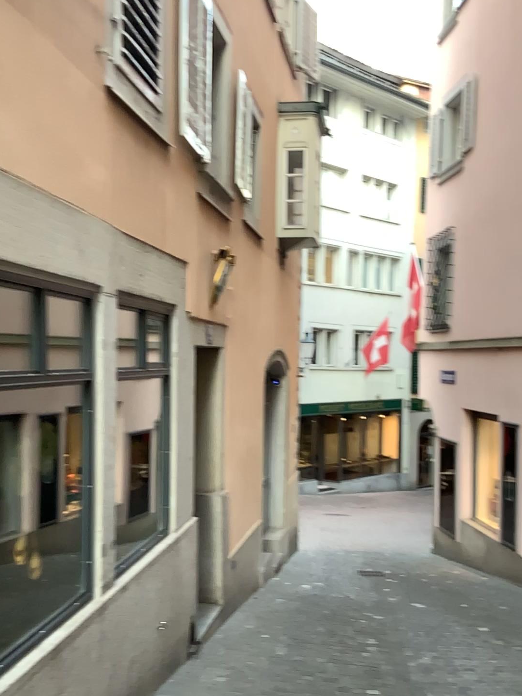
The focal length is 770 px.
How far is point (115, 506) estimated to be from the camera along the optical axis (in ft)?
14.4

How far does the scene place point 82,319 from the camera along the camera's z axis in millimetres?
4010

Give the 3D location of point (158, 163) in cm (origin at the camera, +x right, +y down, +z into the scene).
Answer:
(-65, -117, 498)

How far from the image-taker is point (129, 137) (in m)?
4.52

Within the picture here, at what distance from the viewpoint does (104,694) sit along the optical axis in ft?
13.3

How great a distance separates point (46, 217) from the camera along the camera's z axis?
3460mm

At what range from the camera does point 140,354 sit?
15.7 feet

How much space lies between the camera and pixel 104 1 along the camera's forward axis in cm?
412

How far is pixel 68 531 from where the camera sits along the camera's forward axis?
12.6ft

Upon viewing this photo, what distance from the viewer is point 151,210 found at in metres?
4.83
